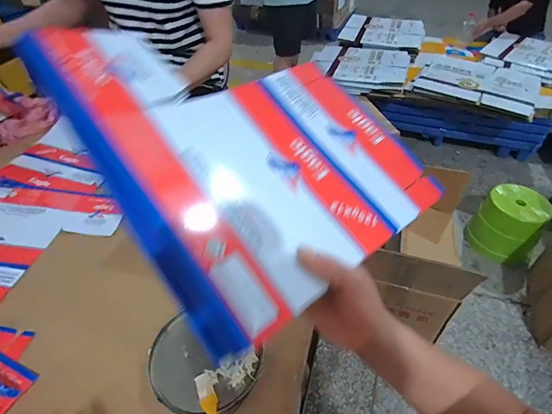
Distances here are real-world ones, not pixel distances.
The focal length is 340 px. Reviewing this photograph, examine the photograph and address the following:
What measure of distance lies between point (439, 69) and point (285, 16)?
0.985 metres

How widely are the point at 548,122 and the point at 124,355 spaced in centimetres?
241.8

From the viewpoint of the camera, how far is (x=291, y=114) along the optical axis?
386mm

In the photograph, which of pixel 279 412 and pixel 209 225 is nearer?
pixel 209 225

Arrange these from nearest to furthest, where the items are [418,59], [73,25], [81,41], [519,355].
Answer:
1. [81,41]
2. [73,25]
3. [519,355]
4. [418,59]

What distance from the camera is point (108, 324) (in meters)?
0.555

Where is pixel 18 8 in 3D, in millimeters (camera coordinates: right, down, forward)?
(-1462, -1134, 1988)

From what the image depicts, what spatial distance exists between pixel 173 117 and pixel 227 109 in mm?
59

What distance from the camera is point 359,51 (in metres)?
2.105

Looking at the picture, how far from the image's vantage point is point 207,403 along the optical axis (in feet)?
1.491

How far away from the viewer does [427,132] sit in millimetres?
2140

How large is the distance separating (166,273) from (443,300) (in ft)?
3.006

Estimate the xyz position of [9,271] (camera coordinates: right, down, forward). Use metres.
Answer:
(-0.487, 0.118, 0.640)

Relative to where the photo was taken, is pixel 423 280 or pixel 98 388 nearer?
pixel 98 388

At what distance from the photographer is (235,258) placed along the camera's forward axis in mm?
268

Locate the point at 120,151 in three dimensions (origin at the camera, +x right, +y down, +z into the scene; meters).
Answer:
(-0.126, -0.045, 0.279)

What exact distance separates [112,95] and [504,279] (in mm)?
1656

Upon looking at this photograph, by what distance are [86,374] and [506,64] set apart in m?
2.508

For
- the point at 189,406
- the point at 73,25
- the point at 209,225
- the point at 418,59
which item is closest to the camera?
the point at 209,225

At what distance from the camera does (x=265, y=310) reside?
254 mm

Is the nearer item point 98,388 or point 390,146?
point 390,146

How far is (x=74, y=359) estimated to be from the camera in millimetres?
524

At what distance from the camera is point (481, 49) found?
2159 millimetres
